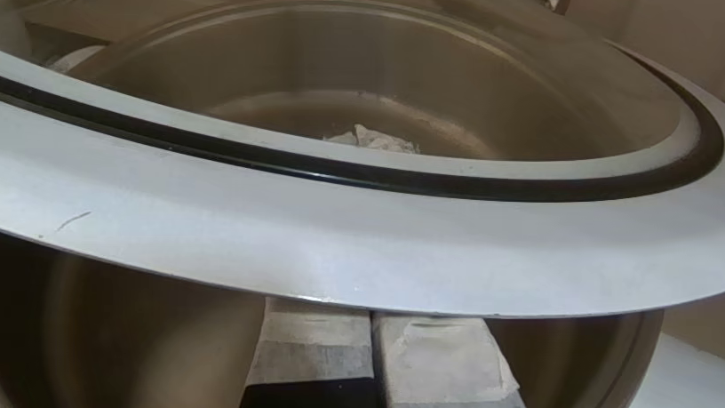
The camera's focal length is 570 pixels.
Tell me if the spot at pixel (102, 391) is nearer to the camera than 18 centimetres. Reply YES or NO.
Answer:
NO.
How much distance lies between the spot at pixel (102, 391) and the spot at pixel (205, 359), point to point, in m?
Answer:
0.055 metres.
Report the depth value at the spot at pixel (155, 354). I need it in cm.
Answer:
31.2 centimetres.
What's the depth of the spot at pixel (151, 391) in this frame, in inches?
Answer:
11.8 inches.
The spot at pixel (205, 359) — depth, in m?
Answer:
0.310 metres.
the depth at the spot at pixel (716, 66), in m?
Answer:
0.426 metres.
